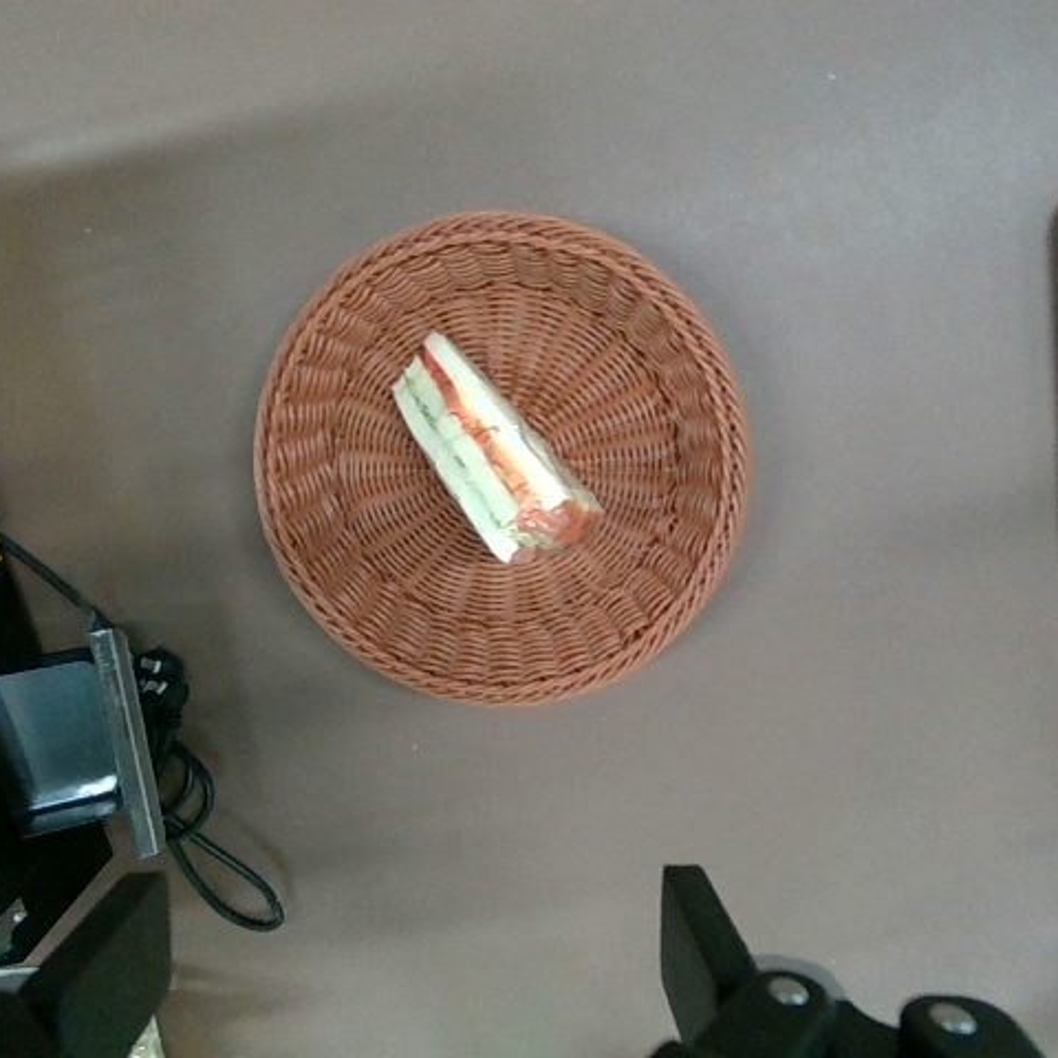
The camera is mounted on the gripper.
Edge to edge, the basket spans 29.0 cm.
The sandwich sits 45.5 cm from the camera.
Looking through the camera, the basket is about 53.3 cm away.
